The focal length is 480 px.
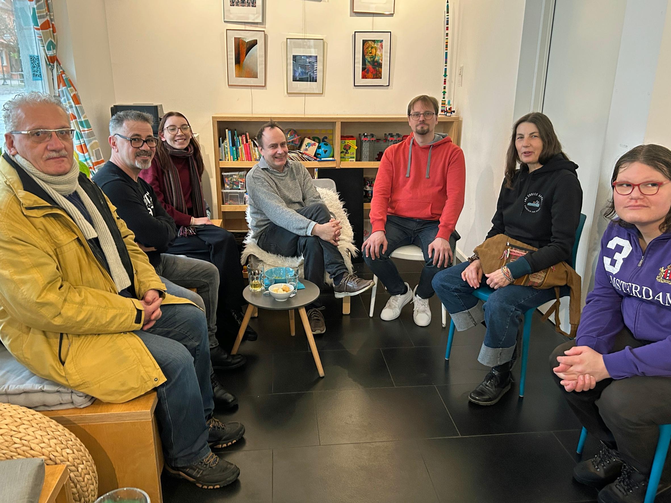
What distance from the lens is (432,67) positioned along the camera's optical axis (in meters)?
4.43

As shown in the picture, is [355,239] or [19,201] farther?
[355,239]

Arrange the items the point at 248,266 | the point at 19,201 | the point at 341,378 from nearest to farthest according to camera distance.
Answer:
1. the point at 19,201
2. the point at 341,378
3. the point at 248,266

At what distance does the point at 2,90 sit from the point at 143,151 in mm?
1292

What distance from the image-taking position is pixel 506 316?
6.87 ft

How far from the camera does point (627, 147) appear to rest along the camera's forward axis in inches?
82.9

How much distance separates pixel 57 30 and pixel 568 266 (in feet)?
11.8

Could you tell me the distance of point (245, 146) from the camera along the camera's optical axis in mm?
4191

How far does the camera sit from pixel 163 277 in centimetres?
243

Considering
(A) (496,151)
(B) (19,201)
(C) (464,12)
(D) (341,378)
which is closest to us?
(B) (19,201)

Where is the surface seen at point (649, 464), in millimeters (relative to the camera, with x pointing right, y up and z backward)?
(965, -654, -1485)

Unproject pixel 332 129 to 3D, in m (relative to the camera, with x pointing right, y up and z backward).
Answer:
(-0.03, 1.12, -4.47)

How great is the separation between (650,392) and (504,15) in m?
2.78

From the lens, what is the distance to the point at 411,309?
10.5 ft

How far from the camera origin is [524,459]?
186 centimetres

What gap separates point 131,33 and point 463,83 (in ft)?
9.42

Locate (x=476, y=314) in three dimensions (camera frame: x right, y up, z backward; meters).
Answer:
(0.70, -0.31, -2.41)

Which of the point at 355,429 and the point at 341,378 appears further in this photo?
the point at 341,378

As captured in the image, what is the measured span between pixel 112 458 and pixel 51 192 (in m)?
0.86

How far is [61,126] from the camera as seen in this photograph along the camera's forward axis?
1558mm

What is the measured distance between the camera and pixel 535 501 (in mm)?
1666

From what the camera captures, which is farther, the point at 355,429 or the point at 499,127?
the point at 499,127

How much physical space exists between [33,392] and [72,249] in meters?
0.45
